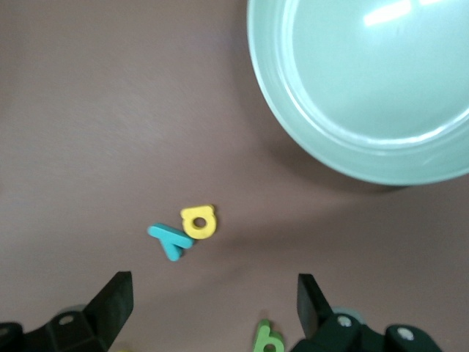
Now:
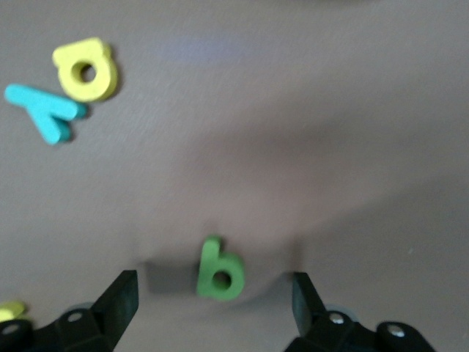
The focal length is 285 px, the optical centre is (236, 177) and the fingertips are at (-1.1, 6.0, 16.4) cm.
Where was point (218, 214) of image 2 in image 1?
[270, 307]
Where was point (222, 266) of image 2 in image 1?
[270, 341]
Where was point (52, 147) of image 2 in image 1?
[172, 262]
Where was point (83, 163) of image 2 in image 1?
[189, 272]
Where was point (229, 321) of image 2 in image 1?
out of view
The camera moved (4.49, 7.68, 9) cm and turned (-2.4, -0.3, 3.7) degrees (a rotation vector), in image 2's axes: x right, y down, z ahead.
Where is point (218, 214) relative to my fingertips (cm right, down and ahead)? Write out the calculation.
Same point in image 1: (270, 307)
Lens distortion: small
Corrected for the turn = (270, 307) rotated by (2.4, 0.3, -3.7) degrees = (279, 290)
Shift in y = 290 - 214 = 76 px
Pixels from centre = 290 - 177 = 113 px
Depth = (focal length × move down - pixels from centre × move ahead) / shift = (285 × 7.68 - 113 × 9) / 76 = (2188.8 - 1017) / 76 = 1171.8 / 76 = 15.4 cm
Right of the camera = (x - centre x) × depth / focal length = (218 - 236) × 15.4 / 285 = -1.0 cm
Down from the camera = (y - centre y) × depth / focal length = (214 - 177) × 15.4 / 285 = 2.0 cm
From the fingertips = (right, down, depth) - fingertips = (-1.0, 2.0, 15.4) - (-1.1, 6.0, 16.4) = (0.1, -4.0, -1.0) cm
Between the fingers? no
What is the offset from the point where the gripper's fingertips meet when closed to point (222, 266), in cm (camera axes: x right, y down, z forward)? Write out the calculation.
Same point in image 1: (270, 341)
Lens distortion: small
Corrected for the turn = (270, 341) rotated by (2.4, 0.3, -3.7) degrees = (281, 323)
Shift in x = 281 - 222 = 59 px
Pixels from centre = 281 - 236 = 45 px
Depth = (focal length × move right - pixels from centre × move ahead) / shift = (285 × 4.49 - 45 × 9) / 59 = (1279.65 - 405) / 59 = 874.65 / 59 = 14.8 cm
Right of the camera = (x - centre x) × depth / focal length = (222 - 236) × 14.8 / 285 = -0.7 cm
Down from the camera = (y - centre y) × depth / focal length = (266 - 177) × 14.8 / 285 = 4.6 cm
From the fingertips = (right, down, depth) - fingertips = (-0.7, 4.6, 14.8) - (-1.1, 6.0, 16.4) = (0.4, -1.4, -1.6) cm
Between the fingers? maybe
